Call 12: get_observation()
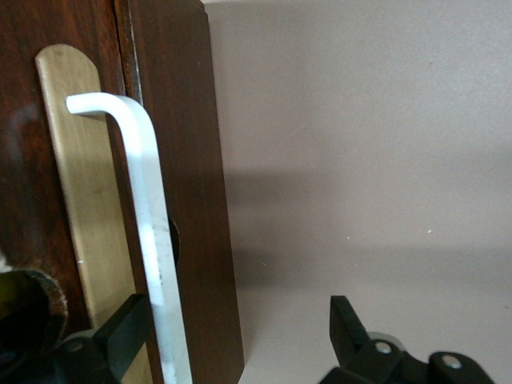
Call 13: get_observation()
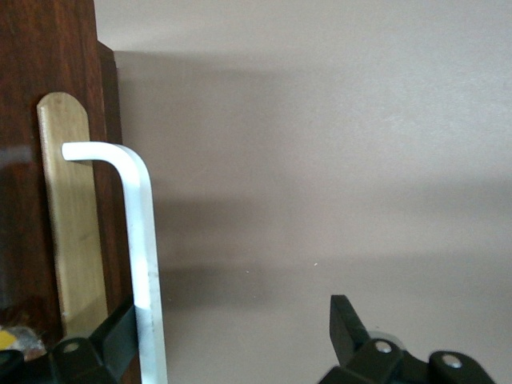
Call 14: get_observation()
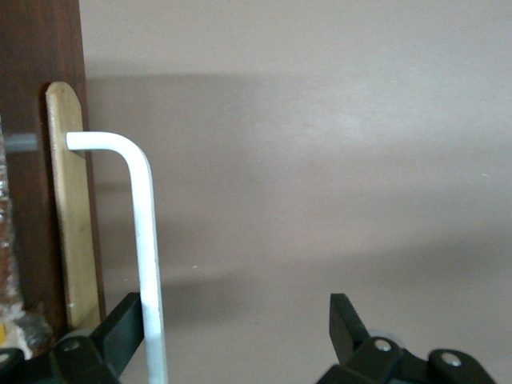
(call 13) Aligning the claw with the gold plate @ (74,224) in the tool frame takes 0.073 meters left and 0.051 meters up.
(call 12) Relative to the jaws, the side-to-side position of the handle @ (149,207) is 0.034 meters left.
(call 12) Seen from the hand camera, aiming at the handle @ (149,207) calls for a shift up.
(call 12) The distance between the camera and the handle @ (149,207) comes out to 0.125 meters.
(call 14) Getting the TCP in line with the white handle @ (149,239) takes 0.036 meters left and 0.046 meters up.
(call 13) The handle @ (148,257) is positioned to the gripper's left.
